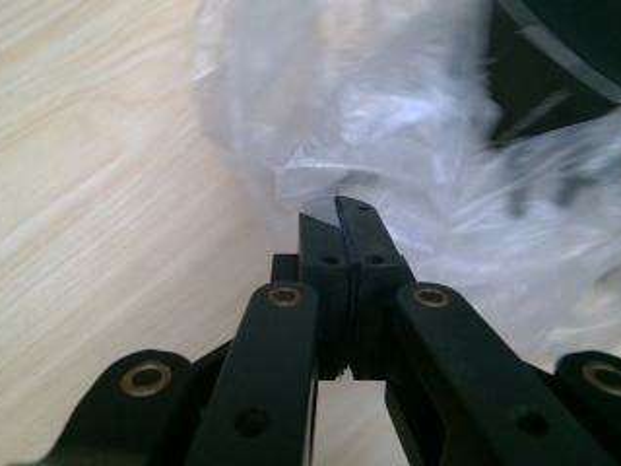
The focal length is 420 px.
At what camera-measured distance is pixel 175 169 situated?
14.7 cm

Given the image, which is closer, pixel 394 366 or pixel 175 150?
pixel 394 366

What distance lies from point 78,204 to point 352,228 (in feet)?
0.33

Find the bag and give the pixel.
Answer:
(359,96)

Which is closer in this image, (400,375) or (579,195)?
(400,375)

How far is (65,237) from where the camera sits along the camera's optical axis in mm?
140

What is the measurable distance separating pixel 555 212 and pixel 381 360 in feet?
0.33

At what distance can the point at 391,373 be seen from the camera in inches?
3.23

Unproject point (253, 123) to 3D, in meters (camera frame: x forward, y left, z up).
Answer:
(0.152, 0.021, 0.040)

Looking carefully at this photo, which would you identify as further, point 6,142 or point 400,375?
point 6,142

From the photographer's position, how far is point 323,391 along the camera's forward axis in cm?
13.5

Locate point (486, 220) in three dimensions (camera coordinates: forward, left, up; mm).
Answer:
(145, -60, 4)

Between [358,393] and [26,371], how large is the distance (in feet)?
0.35

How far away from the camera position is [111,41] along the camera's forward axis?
0.16 metres

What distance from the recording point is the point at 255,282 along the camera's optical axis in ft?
0.46

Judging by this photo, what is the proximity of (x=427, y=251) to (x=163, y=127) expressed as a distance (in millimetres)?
102

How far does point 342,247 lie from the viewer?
3.67 inches

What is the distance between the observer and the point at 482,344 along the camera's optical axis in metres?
0.06
